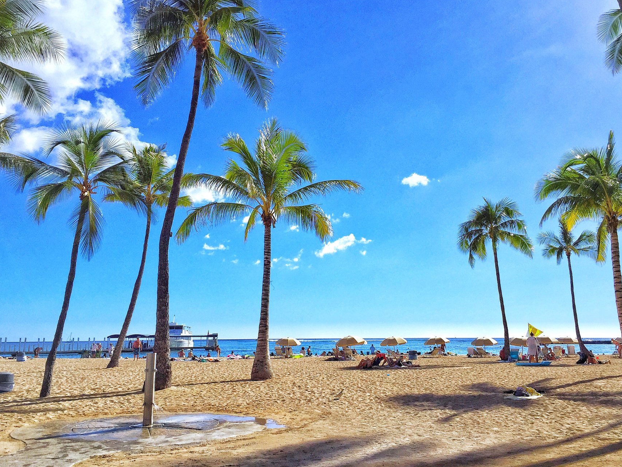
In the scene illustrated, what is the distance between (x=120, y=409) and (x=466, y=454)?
25.0ft

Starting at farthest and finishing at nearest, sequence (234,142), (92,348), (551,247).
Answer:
(92,348)
(551,247)
(234,142)

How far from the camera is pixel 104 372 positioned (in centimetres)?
1813

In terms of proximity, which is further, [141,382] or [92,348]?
[92,348]

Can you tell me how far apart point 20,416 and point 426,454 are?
8.09 m

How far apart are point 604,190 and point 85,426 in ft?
57.1

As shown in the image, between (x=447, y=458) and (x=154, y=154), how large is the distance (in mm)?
20000

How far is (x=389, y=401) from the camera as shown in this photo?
10722 millimetres

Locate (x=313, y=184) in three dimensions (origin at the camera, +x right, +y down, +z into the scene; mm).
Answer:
(112, -1865, 16356)

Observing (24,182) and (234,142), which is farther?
(234,142)

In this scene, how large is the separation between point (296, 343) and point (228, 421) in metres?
26.7

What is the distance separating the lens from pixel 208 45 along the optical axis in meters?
14.3

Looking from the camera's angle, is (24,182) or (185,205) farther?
(185,205)

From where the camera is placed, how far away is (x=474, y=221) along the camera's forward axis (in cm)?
2857

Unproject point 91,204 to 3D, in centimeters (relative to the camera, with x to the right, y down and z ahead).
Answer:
(-709, -95, 1394)

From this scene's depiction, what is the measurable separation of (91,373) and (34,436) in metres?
12.3

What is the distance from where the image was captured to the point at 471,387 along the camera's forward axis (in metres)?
13.0

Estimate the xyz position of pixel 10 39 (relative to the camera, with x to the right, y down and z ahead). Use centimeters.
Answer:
(-783, -507, 1136)

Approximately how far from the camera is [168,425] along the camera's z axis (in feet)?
25.2

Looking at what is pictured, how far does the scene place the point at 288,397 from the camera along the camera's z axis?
11.3 m

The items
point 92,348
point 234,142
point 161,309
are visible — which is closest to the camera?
point 161,309

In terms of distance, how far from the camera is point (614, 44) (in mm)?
13094

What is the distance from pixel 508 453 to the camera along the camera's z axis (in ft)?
19.4
